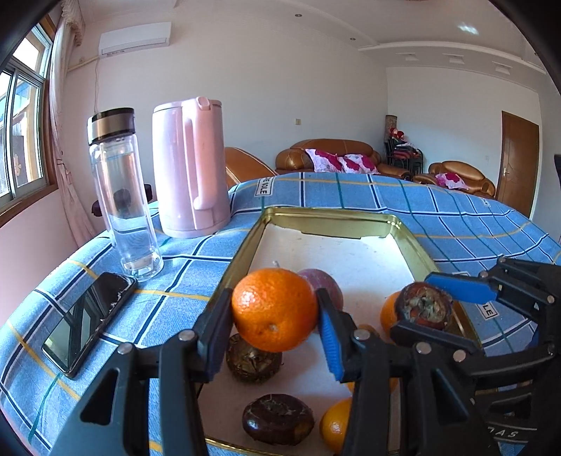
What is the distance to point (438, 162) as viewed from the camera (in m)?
2.868

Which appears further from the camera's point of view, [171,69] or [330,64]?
[330,64]

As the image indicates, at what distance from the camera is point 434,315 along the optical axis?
0.093 m

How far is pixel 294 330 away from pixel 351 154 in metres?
3.192

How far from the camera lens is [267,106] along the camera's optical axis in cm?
233.7

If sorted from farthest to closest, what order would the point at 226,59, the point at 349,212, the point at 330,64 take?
the point at 330,64 > the point at 226,59 > the point at 349,212

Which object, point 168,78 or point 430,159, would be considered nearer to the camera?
point 168,78

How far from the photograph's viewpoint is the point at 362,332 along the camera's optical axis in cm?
7.7

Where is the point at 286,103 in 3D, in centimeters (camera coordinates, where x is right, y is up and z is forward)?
(15.9, 182.0, 244.4)

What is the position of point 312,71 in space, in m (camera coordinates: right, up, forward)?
(0.562, 2.466, 2.401)

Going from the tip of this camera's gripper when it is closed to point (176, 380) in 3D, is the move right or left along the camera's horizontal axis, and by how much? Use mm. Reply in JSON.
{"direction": "left", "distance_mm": 31}

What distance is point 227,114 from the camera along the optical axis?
2.135 m

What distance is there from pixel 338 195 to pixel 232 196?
0.741 feet

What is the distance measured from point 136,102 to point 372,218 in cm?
242.6

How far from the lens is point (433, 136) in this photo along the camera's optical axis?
291.6 cm

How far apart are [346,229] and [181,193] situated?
0.258 metres

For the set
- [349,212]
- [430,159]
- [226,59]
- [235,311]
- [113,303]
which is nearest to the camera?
[235,311]

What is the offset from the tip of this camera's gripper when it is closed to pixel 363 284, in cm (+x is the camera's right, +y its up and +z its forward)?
(9.7, -1.4, 8.7)

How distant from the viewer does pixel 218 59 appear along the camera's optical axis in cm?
174.4

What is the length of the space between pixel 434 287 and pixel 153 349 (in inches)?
6.19

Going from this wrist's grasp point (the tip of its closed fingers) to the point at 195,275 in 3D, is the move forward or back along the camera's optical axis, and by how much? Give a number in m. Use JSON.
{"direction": "forward", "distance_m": 0.115}

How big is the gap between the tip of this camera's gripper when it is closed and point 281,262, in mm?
124

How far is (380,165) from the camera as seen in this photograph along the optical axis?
3.145m

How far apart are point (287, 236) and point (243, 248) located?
0.104 m

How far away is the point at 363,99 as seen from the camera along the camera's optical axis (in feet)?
10.081

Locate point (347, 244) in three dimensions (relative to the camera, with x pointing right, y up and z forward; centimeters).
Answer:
(10.4, -0.7, 29.1)

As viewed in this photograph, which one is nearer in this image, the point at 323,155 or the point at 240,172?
the point at 240,172
